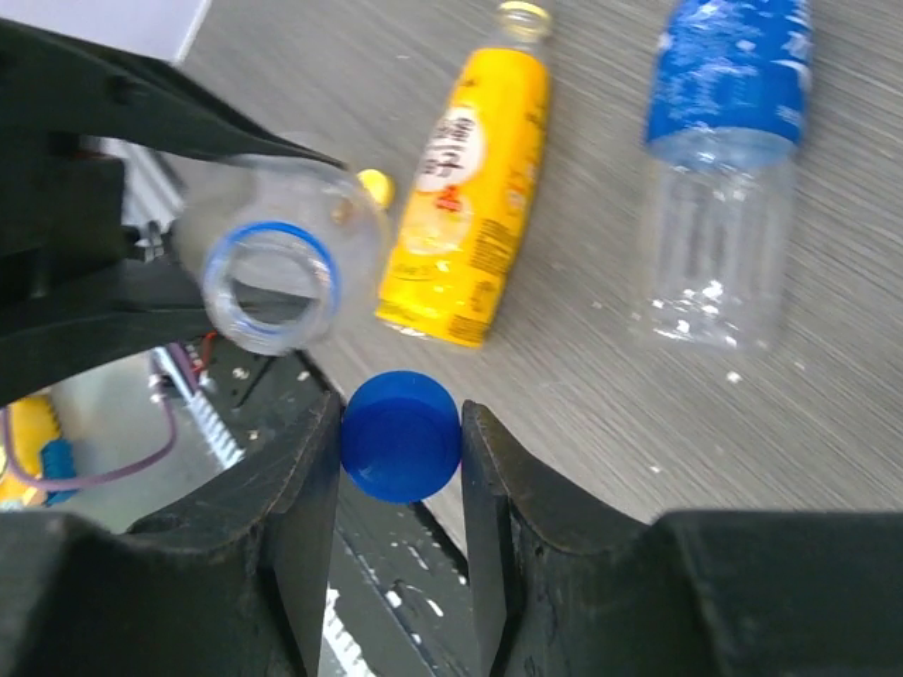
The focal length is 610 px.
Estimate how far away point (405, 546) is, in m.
0.415
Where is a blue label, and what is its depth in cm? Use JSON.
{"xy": [735, 43], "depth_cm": 26.2}
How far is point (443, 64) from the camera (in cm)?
42.3
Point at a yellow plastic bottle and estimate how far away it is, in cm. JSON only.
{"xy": [460, 233], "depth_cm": 34.0}
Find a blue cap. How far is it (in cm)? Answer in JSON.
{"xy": [402, 415], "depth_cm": 13.9}
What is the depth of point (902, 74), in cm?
27.3
